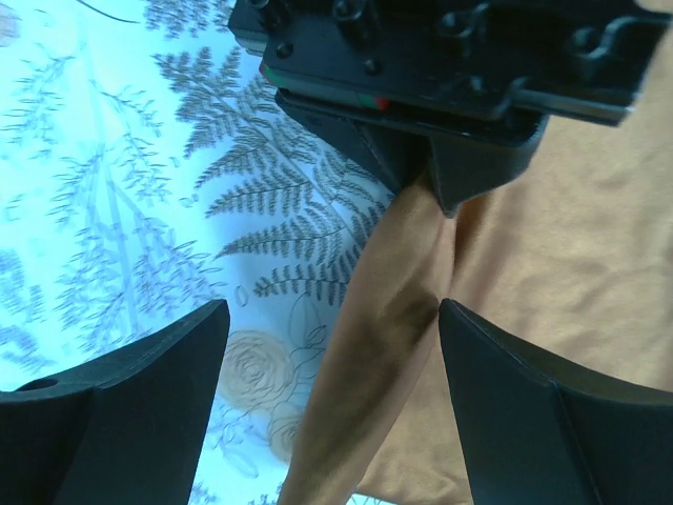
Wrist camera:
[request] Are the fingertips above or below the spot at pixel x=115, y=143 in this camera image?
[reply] The fingertips appear below the spot at pixel x=115, y=143 in the camera image.
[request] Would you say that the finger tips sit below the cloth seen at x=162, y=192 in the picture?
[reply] Yes.
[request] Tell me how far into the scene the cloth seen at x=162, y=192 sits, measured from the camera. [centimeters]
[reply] Around 17.3 cm.
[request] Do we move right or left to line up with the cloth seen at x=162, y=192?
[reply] Confirmed: left.
